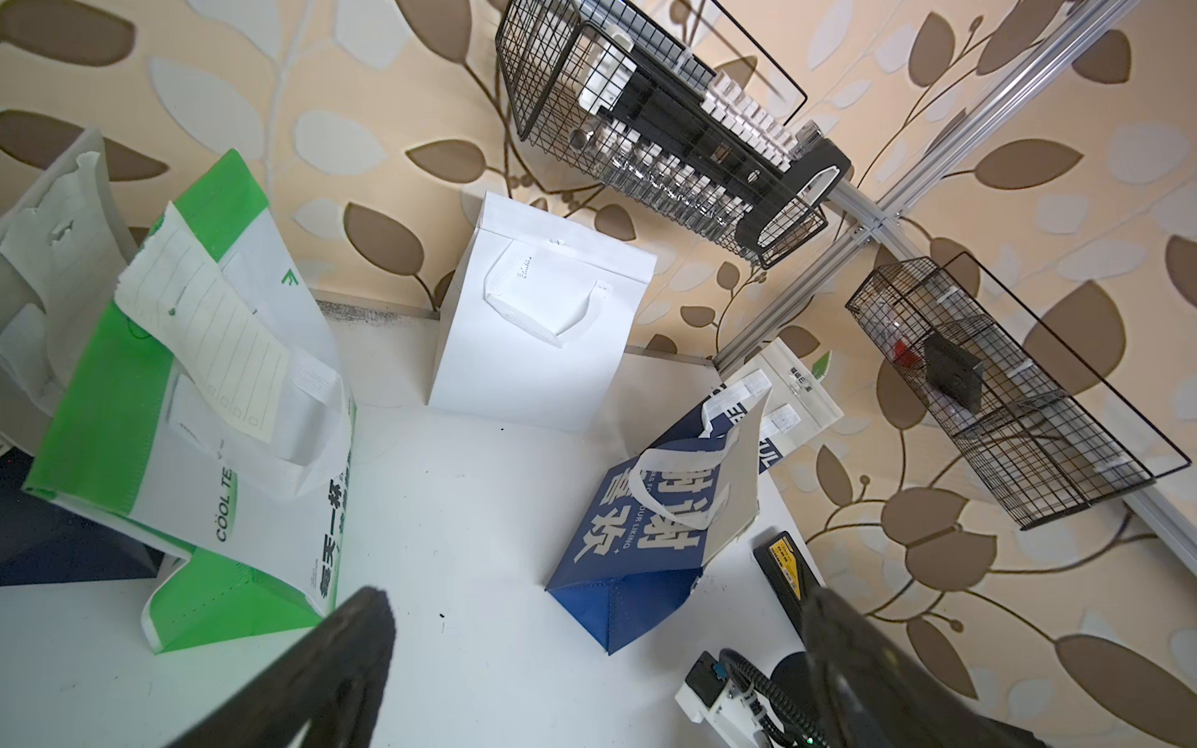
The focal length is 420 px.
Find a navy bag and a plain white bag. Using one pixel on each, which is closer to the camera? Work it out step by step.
Navy bag: at (658, 523), depth: about 43.2 cm
Plain white bag: at (546, 289), depth: about 50.1 cm
Depths: 43.2 < 50.1
Closer: navy bag
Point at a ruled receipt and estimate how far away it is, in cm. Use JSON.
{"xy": [176, 294], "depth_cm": 21.0}
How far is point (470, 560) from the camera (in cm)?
44.3
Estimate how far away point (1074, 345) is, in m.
0.577
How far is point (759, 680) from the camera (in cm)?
38.4
